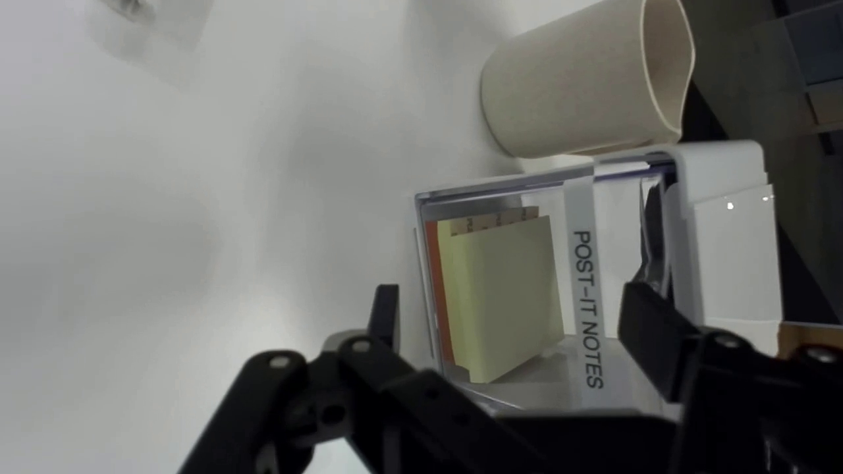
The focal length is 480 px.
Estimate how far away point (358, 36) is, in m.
0.239
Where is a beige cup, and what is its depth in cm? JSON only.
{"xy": [587, 79], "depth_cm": 25.0}
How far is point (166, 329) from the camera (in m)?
0.176
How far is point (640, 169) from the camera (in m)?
0.172
